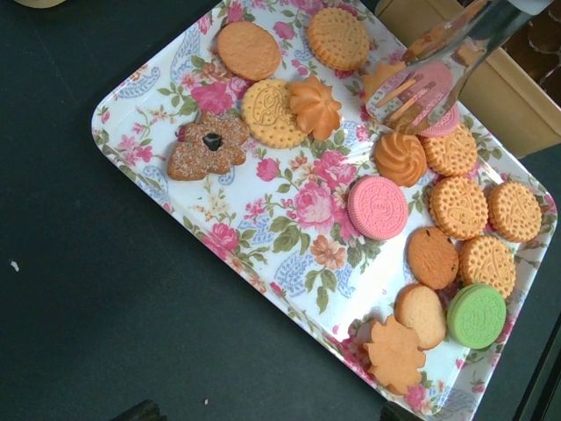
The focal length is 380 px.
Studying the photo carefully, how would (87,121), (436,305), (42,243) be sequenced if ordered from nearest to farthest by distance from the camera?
(42,243) → (87,121) → (436,305)

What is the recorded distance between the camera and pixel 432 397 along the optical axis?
0.829ft

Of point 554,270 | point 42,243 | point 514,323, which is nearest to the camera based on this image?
point 42,243

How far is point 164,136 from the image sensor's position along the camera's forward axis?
227 millimetres

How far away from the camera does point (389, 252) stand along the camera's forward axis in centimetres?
26.4

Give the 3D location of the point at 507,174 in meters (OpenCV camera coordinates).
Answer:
(0.185, -0.029, 0.313)

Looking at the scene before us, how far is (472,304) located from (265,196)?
158mm

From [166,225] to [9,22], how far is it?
0.147 metres

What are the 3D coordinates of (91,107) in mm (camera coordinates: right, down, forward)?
(-110, -60, 219)

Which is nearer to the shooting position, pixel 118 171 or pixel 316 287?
pixel 118 171

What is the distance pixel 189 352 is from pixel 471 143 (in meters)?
0.252

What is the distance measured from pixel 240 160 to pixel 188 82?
0.216 ft

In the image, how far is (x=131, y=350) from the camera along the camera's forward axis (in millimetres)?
200

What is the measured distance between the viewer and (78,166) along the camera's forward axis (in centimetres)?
21.0

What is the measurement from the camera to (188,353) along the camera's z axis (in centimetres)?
20.9

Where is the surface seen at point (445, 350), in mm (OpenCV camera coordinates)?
(114, 97, 264)

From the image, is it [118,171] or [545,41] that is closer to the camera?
[118,171]

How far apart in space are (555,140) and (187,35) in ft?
0.892

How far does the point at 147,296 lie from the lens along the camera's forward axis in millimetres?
208

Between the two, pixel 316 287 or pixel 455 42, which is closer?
pixel 455 42

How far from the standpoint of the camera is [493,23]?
18.7 centimetres

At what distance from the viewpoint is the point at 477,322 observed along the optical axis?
0.260 m

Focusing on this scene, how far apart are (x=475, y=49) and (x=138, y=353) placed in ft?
0.778
